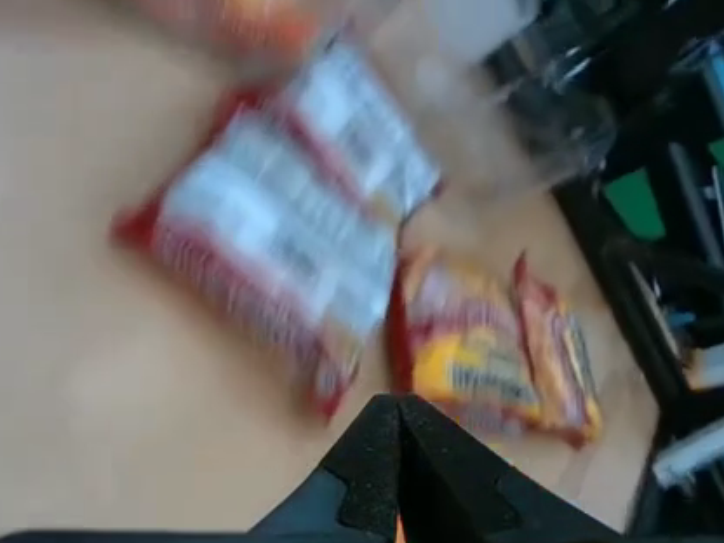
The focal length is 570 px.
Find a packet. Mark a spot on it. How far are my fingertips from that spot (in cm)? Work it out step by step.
Where the fingertips would meet: at (391, 416), depth: about 11.0 cm
Packet: at (251, 225), depth: about 26.1 cm
Forward = object depth - fingertip depth = 26.1 - 11.0 = 15.1 cm
Right of the fingertips: about -5.1 cm
Down from the fingertips: about -6.2 cm
Distance = sqrt(forward^2 + right^2 + down^2) = sqrt(15.1^2 + (-5.1)^2 + (-6.2)^2) = 17.1 cm
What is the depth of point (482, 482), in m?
0.070
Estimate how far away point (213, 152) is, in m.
0.273
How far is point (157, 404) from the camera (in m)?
0.236
